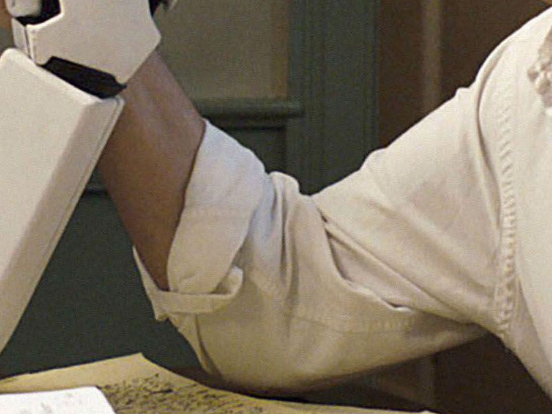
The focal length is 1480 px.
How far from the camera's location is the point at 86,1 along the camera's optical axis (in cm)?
117

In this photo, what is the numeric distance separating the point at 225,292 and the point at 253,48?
3.25 feet

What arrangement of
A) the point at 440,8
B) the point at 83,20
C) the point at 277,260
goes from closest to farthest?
the point at 83,20 < the point at 277,260 < the point at 440,8

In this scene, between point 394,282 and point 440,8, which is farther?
point 440,8

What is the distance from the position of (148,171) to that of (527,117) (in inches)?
13.8

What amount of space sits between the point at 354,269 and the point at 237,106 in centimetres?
88

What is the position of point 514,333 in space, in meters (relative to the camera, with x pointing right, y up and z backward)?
(0.22, -0.12, -1.41)

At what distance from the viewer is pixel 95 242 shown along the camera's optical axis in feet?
7.24

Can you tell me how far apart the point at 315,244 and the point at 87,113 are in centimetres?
34

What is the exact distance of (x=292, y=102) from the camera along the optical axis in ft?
7.62

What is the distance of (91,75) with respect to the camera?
1194 millimetres

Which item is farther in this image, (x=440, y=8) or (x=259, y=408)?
(x=440, y=8)

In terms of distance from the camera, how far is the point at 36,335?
2188 mm

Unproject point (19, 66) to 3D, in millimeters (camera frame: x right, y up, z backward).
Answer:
(-206, 112, -1170)

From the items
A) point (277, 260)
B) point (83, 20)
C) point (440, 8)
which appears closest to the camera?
point (83, 20)

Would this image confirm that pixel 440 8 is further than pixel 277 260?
Yes

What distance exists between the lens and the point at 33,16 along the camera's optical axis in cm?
119

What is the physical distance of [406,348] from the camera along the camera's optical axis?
4.69ft

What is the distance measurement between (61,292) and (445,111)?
0.91 m

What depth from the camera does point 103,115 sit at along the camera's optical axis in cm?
119

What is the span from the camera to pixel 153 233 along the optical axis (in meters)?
1.40

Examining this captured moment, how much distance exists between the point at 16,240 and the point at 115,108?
0.14 m

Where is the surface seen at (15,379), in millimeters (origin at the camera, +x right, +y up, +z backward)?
(-240, -159, -1358)
